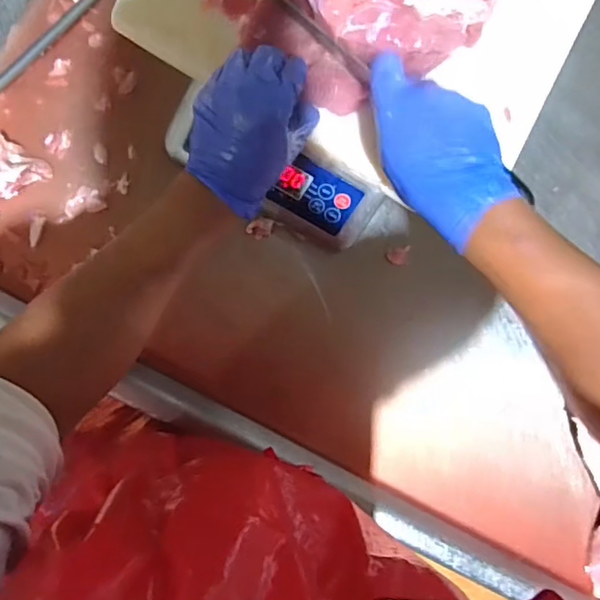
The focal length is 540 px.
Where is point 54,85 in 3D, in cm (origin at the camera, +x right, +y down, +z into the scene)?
(-26.3, -23.0, 54.1)

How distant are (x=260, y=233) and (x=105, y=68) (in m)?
0.243

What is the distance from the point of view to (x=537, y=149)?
2.148 ft

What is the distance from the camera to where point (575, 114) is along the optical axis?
66.5 centimetres

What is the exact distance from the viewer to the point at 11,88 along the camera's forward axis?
532mm

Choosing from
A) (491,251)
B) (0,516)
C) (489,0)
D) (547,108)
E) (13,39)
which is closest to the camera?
(0,516)

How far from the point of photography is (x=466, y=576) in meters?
0.618

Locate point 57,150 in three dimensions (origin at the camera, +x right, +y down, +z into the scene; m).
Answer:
(-0.258, -0.159, 0.541)

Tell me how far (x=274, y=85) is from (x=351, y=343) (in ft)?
1.092

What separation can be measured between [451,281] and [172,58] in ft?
1.239

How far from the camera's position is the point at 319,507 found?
1.223 feet

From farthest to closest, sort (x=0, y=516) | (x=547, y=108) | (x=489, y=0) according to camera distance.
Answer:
1. (x=547, y=108)
2. (x=489, y=0)
3. (x=0, y=516)

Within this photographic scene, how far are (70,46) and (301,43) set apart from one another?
276 millimetres

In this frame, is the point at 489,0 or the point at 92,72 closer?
the point at 489,0

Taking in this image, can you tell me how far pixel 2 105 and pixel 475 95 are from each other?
0.473 metres

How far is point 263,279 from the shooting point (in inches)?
23.63

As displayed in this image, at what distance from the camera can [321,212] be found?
54.9 centimetres

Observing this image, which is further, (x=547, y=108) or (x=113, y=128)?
(x=547, y=108)

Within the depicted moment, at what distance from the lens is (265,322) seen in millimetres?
607

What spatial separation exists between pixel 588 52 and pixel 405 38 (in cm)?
39.8

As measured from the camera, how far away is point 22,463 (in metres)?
0.297

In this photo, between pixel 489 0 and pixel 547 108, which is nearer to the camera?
pixel 489 0

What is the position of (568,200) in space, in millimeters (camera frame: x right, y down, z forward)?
(326, -125, 671)
